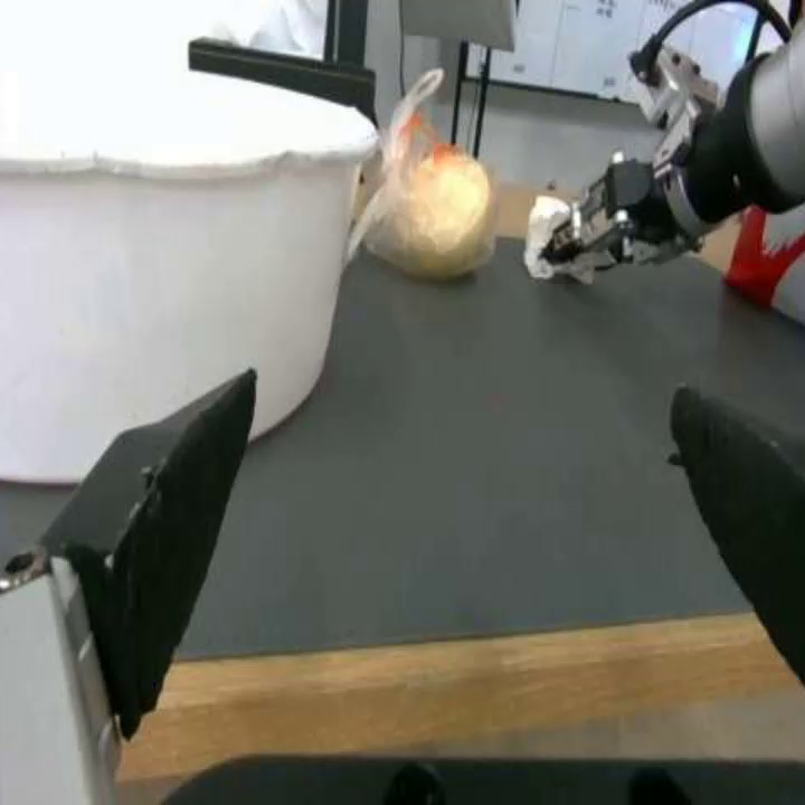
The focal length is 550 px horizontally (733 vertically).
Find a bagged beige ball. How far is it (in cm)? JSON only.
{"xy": [426, 221], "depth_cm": 39.0}
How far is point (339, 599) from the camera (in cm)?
17.3
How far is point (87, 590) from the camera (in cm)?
7.3
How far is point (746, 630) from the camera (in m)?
0.19
